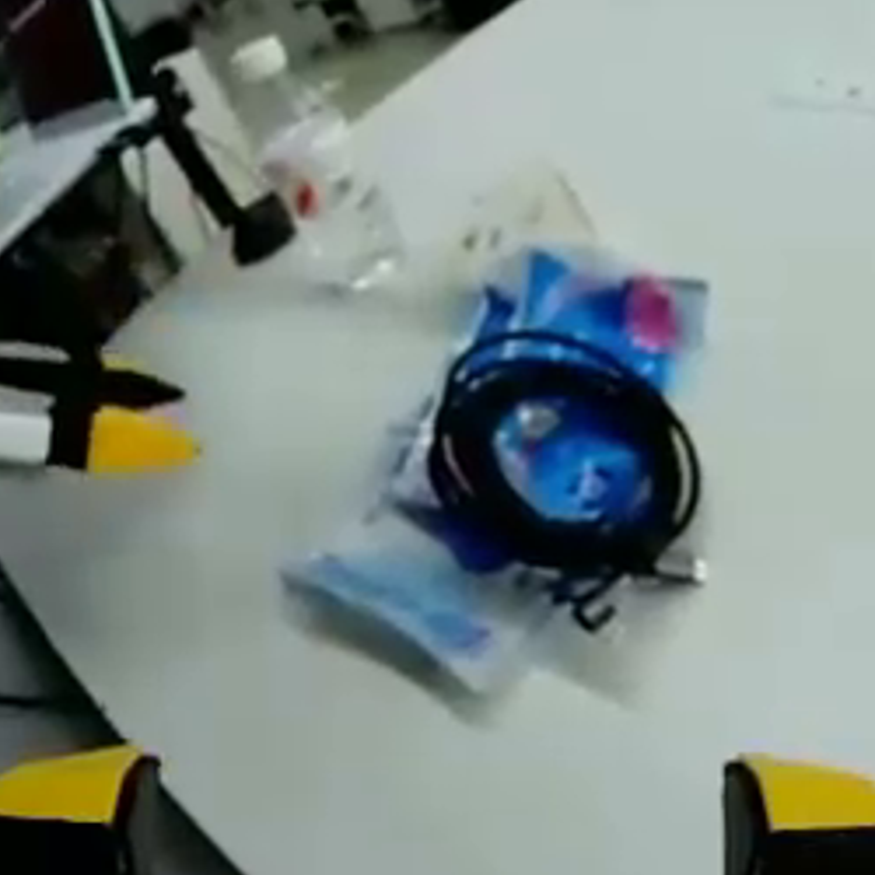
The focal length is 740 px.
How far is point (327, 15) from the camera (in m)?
3.904
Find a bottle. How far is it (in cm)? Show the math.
Position in the image: (306, 155)
Edge pixels: (267, 183), (352, 142)
Size in the image = √((352 - 267)² + (183 - 142)²) = 94 px
Actual size ≈ 6.0 cm
Depth = focal length × actual size / size in the image = 740 × 6.0 / 94 = 47.2 cm
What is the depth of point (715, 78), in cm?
53.7
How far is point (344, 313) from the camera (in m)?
0.492
